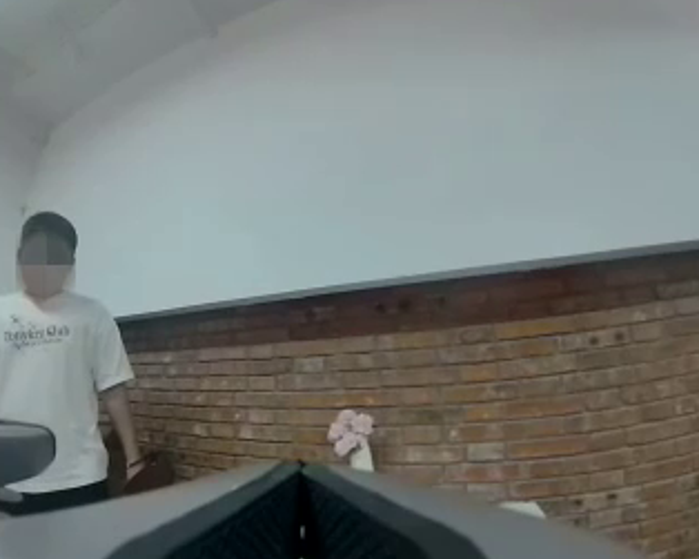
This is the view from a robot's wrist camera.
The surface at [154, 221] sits 128 cm from the camera.
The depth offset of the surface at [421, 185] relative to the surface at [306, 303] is -15 cm.
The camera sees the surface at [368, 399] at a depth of 101 cm.
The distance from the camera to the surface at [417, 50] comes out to 116 cm.
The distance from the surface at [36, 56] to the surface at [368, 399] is 289 cm.
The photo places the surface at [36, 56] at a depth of 148 cm.
